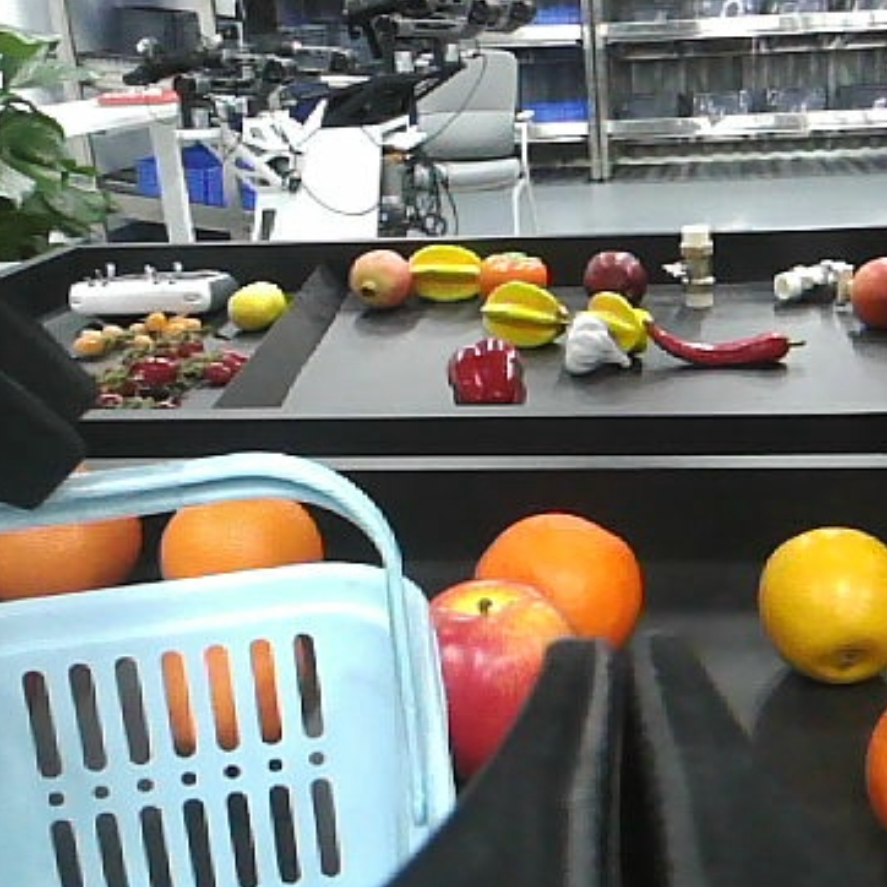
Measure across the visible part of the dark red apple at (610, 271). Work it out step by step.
Real size ≈ 7.6 cm
Opposite edges: (586, 266), (648, 281)
Size in the image = √((648 − 586)² + (281 − 266)²) = 64 px
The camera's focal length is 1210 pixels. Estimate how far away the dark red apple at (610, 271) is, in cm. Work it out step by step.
Depth = focal length × real size ÷ size in the image = 1210 × 7.6 ÷ 64 = 143.7 cm
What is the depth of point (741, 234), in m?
1.532
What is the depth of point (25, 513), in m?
0.309
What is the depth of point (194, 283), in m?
1.485
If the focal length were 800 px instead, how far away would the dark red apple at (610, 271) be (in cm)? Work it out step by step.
Depth = focal length × real size ÷ size in the image = 800 × 7.6 ÷ 64 = 95.0 cm
